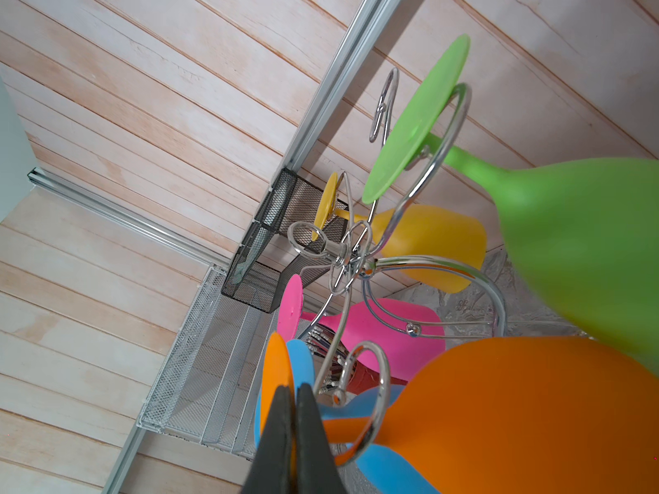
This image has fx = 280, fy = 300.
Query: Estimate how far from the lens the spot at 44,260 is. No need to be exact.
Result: About 0.59 m.
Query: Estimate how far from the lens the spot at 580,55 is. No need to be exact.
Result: About 0.32 m.
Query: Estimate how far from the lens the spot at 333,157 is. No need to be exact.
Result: About 0.47 m.
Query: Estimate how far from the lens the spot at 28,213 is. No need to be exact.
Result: About 0.60 m.
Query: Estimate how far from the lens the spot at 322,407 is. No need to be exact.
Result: About 0.17 m.
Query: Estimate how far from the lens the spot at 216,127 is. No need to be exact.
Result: About 0.46 m.
